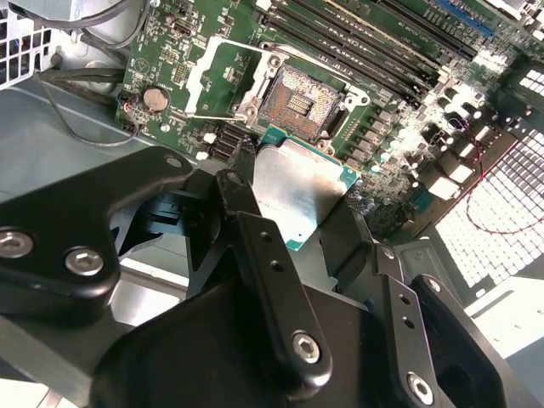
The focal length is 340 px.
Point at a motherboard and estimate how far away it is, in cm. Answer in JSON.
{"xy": [365, 93], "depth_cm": 28.3}
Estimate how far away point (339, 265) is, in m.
0.133
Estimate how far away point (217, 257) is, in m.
0.097
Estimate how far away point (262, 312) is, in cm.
6.8
